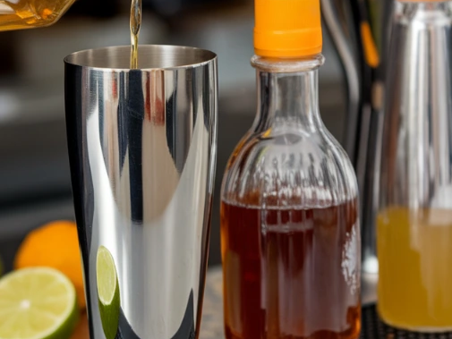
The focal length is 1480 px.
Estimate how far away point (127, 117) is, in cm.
67.3
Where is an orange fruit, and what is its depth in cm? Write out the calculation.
Pixel: (55, 252)
Edge pixels: (29, 232), (84, 289)
Size in the image = sqrt((84 - 29)**2 + (289 - 232)**2) = 79 px
Real size ~ 4.6 cm
Distance from the camera = focal length * real size / size in the image = 1480 * 4.6 / 79 = 86.2 cm
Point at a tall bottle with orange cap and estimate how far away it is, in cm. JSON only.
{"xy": [290, 208], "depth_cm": 71.3}
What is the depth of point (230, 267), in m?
0.732
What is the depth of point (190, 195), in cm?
68.8
